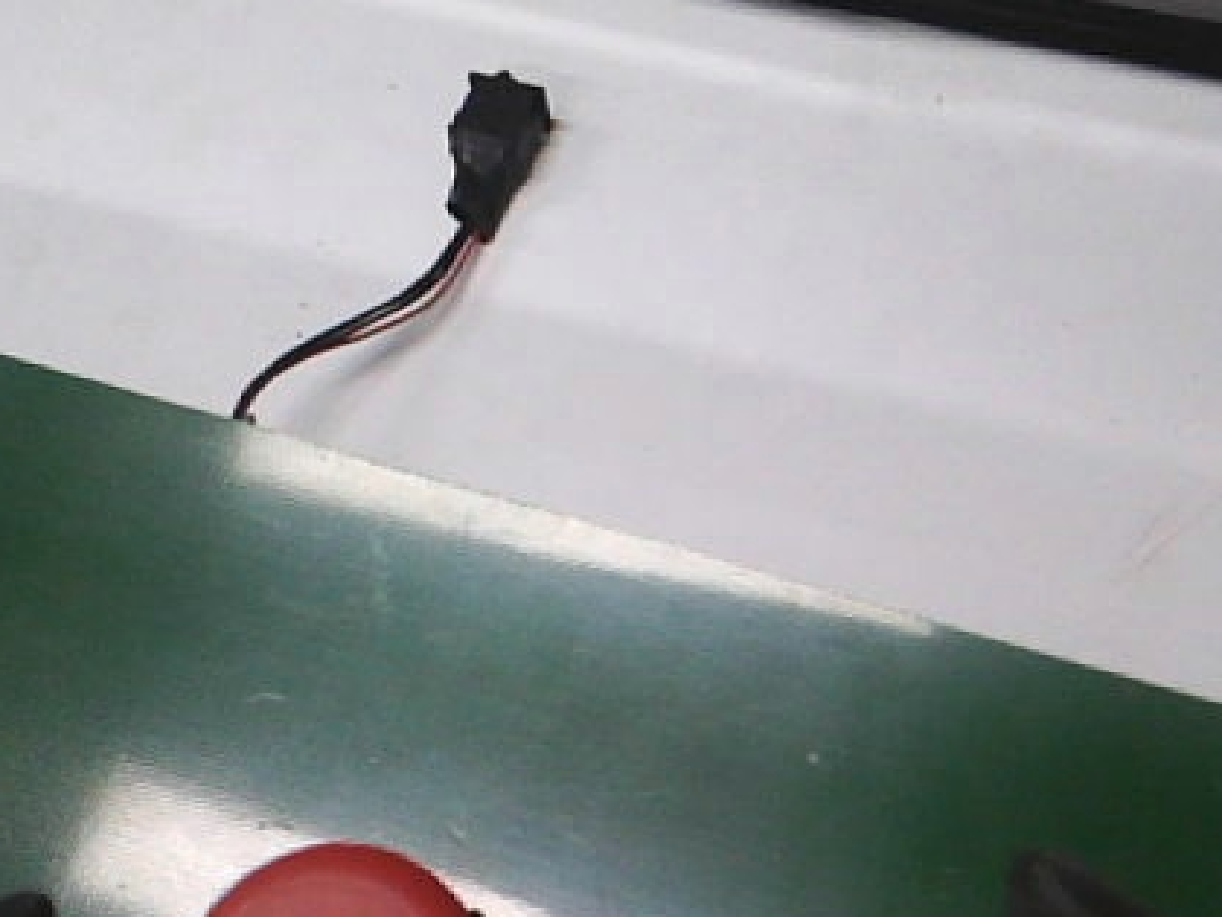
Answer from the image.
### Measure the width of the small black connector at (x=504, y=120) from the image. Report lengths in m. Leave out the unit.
0.022

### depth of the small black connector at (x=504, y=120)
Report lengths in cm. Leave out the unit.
34.7

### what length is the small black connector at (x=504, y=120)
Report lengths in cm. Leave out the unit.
3.7

